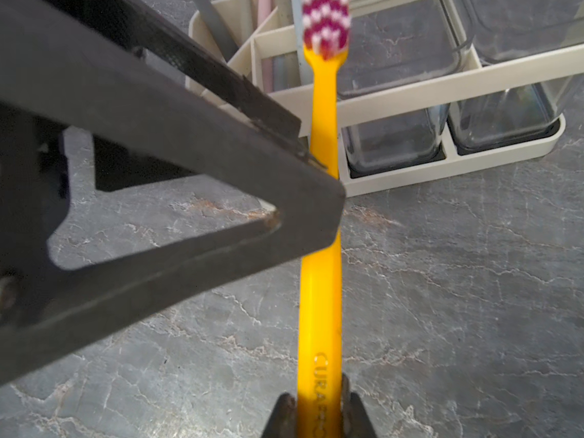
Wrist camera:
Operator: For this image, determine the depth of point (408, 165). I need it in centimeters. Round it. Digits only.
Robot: 25
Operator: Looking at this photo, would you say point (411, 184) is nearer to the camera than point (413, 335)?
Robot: No.
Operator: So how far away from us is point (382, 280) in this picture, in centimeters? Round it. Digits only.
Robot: 24
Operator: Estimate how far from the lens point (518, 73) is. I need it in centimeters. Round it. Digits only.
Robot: 17
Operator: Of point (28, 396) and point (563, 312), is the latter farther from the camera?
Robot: No.
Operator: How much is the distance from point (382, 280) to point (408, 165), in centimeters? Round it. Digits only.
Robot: 8
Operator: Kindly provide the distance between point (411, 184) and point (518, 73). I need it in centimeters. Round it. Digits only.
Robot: 10
